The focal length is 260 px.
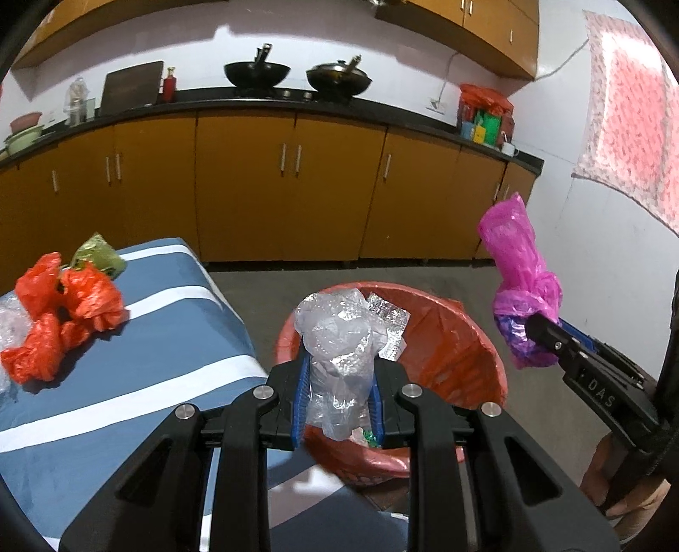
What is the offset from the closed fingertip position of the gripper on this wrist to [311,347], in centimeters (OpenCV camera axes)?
(-1.1, -0.6, -2.9)

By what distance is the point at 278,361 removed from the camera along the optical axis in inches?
9.58

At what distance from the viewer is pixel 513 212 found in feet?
0.499

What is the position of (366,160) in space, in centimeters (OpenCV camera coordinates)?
(11.3, -48.2, 101.1)

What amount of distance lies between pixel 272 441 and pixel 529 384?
3.933ft

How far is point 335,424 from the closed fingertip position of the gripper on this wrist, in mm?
42

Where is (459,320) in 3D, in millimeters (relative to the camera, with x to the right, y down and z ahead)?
(177, 65, 353)

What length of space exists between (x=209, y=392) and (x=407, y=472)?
0.184 metres

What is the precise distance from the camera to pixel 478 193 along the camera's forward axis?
123.9cm

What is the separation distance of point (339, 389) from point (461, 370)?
30.9cm

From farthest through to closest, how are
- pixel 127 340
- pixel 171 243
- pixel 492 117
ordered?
pixel 492 117 → pixel 171 243 → pixel 127 340

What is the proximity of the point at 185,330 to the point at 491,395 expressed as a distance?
0.359m

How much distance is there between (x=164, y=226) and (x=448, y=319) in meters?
1.095

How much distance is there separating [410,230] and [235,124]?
948mm

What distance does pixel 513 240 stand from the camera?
165 mm

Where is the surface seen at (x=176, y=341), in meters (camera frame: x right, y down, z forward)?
(-0.171, 0.069, 0.232)

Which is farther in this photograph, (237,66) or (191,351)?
(237,66)

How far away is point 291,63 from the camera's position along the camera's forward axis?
3.568ft

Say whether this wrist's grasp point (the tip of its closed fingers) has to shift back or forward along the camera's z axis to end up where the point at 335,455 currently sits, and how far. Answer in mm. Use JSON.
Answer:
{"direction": "forward", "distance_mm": 47}

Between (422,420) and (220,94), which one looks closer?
(422,420)

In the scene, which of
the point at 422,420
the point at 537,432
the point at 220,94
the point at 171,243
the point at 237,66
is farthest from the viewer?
the point at 220,94

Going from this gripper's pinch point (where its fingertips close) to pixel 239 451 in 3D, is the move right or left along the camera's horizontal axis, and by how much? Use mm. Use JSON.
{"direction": "left", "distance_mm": 25}

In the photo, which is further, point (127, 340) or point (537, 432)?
point (537, 432)

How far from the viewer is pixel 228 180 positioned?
908 millimetres

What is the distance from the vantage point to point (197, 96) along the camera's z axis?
1.032 meters

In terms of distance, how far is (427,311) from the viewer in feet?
1.258

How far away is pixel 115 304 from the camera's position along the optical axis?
8.27 inches
